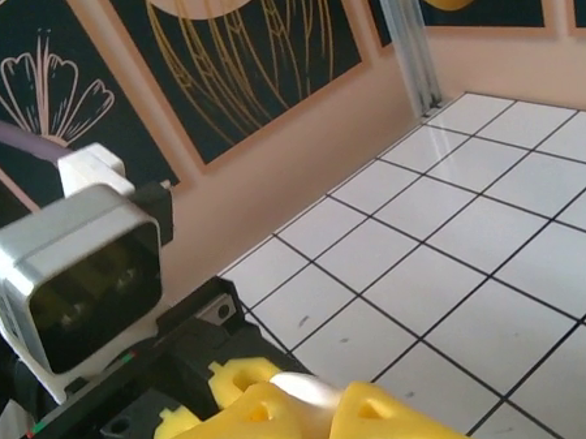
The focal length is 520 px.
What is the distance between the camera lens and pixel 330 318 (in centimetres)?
56.3

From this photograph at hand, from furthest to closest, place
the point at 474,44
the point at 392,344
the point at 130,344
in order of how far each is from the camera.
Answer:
1. the point at 474,44
2. the point at 392,344
3. the point at 130,344

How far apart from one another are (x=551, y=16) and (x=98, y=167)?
2.141ft

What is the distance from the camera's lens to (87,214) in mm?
141

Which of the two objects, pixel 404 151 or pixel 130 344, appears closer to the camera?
pixel 130 344

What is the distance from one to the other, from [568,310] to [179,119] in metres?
0.523

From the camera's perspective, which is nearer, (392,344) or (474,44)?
(392,344)

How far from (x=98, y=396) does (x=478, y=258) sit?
1.505 feet

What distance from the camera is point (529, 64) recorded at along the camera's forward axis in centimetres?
70.8

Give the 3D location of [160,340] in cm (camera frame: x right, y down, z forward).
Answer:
(-4.8, 4.4, 18.8)

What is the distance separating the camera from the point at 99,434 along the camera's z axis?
0.165 m

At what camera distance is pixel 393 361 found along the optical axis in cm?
48.6

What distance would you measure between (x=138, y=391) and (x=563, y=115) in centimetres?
68.8

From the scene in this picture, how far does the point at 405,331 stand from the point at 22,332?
0.422m

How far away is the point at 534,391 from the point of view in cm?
40.6

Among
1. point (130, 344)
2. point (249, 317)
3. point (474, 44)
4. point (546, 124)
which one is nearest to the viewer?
point (130, 344)

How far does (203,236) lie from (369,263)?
0.276 m

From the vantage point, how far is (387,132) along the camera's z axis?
89.4 centimetres

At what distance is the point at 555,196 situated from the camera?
0.571 metres

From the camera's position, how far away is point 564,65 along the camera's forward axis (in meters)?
0.663

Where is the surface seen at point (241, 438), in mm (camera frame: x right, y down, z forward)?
(-7, 31, 71)

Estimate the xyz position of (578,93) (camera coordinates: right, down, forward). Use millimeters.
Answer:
(377, -167, 668)
